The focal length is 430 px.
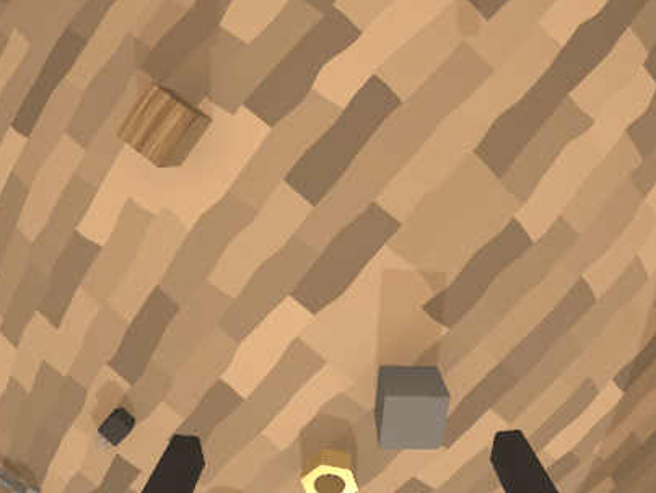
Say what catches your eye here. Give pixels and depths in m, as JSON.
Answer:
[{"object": "block", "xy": [411, 407], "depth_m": 0.202}, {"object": "nut", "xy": [329, 485], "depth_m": 0.246}, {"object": "plug", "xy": [114, 428], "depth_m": 0.234}]

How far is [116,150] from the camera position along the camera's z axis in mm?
213

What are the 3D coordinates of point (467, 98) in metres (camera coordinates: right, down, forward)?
(0.071, -0.078, 0.204)

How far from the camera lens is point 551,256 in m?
0.220

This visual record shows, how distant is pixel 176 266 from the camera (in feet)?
0.739

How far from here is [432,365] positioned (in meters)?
0.234

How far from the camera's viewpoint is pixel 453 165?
21.2cm

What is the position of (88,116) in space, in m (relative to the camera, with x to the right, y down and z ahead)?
(-0.135, -0.077, 0.209)

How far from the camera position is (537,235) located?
217 mm

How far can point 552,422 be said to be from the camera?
0.242 meters

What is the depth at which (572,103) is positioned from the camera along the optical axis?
0.663ft

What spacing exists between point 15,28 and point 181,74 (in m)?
0.131
